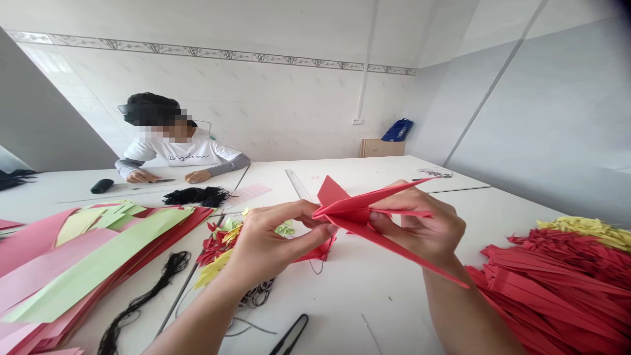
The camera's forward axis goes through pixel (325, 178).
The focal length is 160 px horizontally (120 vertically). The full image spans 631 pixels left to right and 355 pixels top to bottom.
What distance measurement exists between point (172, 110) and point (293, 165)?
657 millimetres

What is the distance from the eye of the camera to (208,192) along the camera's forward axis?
1.994ft

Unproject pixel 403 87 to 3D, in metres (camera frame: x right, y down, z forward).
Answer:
(0.905, -1.391, 1.803)

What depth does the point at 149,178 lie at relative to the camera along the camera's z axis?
74.7 cm

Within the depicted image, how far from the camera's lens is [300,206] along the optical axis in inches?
5.74

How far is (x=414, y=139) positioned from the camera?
2.008 metres

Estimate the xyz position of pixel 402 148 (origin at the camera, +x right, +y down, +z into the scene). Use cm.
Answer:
(108.2, -54.3, 220.6)

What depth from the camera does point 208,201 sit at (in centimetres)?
57.2

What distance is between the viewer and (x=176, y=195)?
23.29 inches

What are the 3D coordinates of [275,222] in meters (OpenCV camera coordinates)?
(-0.044, 0.053, 0.138)

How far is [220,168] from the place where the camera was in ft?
2.833

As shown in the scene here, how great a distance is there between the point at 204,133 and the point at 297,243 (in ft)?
3.536

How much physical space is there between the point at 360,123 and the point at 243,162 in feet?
5.452

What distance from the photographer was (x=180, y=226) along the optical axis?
479 mm

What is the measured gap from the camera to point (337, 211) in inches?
5.16
